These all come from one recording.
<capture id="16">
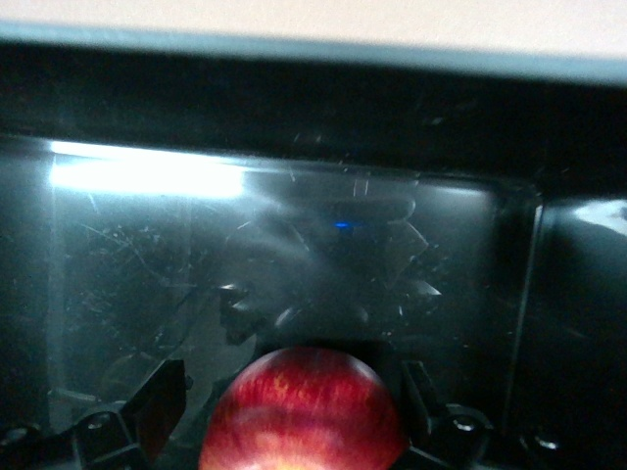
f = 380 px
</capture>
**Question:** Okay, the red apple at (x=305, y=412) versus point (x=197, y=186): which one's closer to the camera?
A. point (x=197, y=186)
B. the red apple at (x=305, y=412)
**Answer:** B. the red apple at (x=305, y=412)

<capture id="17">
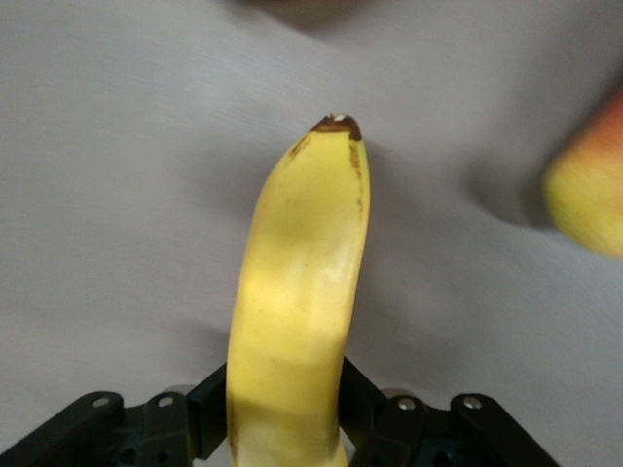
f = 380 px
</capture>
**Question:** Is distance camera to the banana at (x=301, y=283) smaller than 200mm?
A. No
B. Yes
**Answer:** B. Yes

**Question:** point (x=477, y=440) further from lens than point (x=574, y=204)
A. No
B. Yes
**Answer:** A. No

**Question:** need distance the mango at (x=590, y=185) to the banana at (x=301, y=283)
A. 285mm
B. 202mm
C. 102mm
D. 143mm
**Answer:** C. 102mm

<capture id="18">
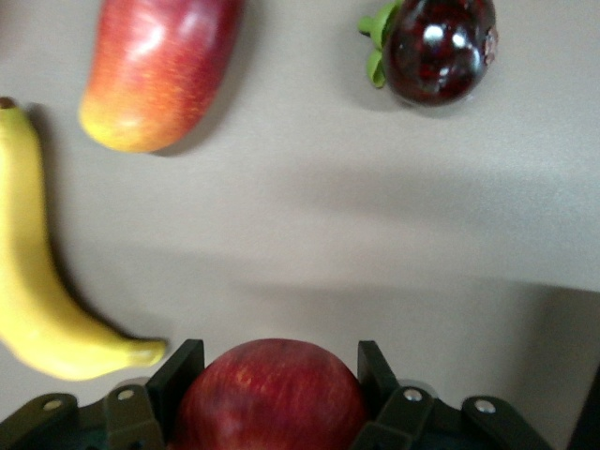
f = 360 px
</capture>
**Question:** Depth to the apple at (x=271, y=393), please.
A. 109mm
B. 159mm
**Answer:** A. 109mm

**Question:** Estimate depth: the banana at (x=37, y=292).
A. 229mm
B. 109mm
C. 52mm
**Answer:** A. 229mm

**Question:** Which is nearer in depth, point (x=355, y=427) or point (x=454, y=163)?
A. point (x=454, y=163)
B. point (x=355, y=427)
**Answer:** B. point (x=355, y=427)

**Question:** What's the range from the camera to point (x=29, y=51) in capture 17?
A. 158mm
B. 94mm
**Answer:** A. 158mm

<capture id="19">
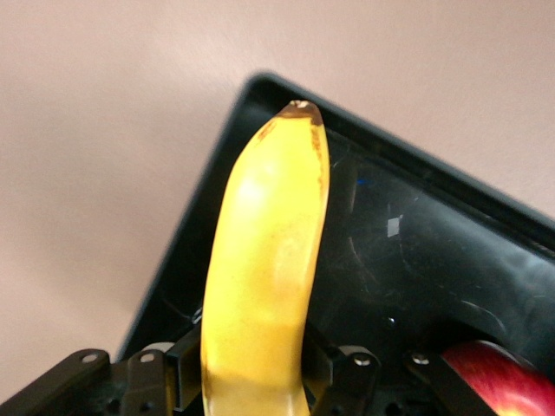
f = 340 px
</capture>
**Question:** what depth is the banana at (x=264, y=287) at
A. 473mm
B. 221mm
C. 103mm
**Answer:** C. 103mm

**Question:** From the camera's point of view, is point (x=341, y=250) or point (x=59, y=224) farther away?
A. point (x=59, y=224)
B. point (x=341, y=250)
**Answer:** A. point (x=59, y=224)

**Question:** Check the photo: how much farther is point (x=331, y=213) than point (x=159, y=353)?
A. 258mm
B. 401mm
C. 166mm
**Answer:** C. 166mm

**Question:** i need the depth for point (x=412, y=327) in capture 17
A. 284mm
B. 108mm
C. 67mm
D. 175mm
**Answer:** D. 175mm

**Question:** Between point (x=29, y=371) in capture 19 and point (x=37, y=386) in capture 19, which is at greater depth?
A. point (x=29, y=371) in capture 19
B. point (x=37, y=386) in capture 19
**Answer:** A. point (x=29, y=371) in capture 19

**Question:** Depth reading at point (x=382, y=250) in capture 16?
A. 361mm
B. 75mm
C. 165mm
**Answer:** C. 165mm

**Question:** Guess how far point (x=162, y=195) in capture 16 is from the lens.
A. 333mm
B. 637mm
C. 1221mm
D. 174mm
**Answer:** D. 174mm

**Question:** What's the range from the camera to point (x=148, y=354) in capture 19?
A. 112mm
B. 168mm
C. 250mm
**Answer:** A. 112mm

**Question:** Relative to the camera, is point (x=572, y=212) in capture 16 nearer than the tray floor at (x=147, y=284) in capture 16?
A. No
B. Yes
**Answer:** B. Yes

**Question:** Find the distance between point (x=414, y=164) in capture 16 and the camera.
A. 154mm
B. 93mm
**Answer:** A. 154mm

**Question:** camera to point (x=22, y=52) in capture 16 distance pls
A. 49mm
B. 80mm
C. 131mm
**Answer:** B. 80mm

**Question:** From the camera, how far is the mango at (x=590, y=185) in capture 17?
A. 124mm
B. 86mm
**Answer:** A. 124mm

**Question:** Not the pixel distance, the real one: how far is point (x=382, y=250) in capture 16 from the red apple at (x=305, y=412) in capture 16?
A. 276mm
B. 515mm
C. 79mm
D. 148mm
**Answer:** C. 79mm

